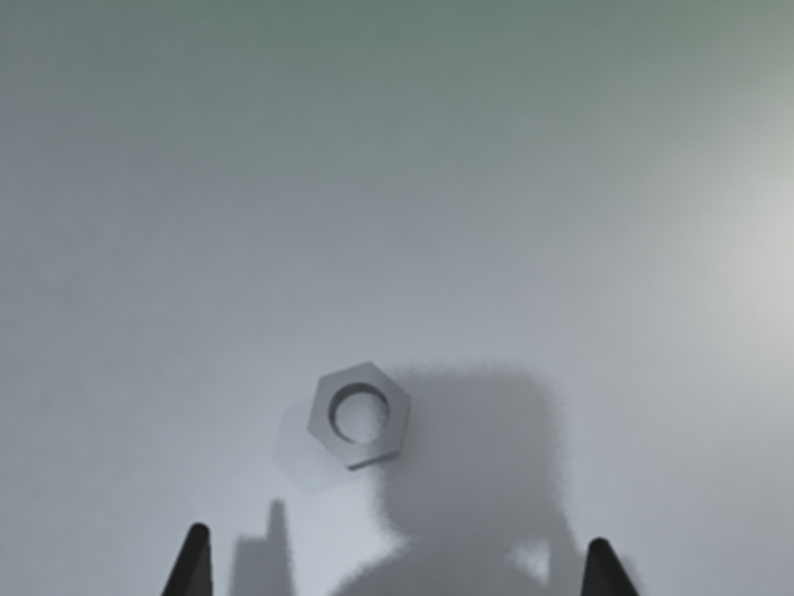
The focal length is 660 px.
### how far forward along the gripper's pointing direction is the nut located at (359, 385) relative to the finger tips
approx. 64 millimetres

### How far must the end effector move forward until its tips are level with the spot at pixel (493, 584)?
approx. 40 millimetres

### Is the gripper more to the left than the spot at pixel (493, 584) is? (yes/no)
yes

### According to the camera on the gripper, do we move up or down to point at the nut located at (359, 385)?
up

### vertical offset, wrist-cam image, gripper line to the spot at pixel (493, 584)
34 millimetres down

